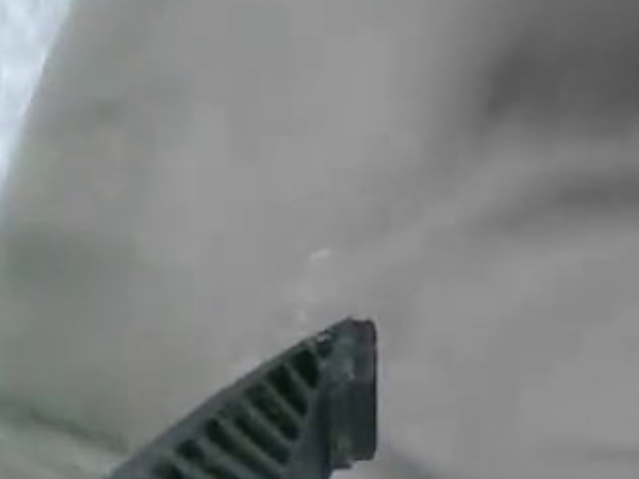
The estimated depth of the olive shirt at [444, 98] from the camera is 18.2 centimetres.
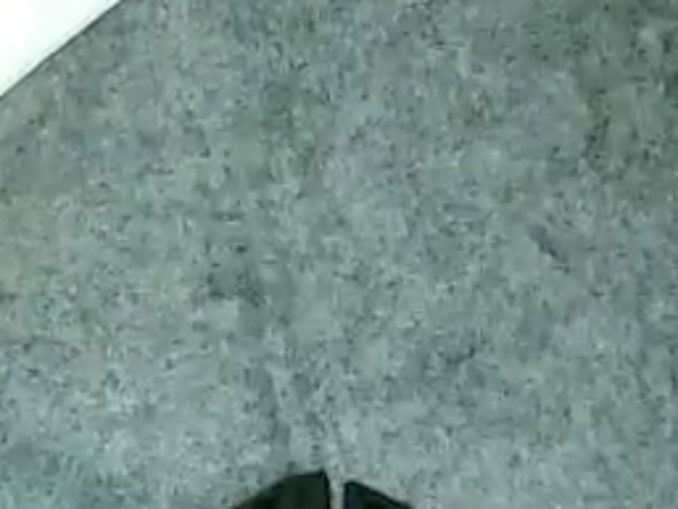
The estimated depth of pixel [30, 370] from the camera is 26.6 centimetres.
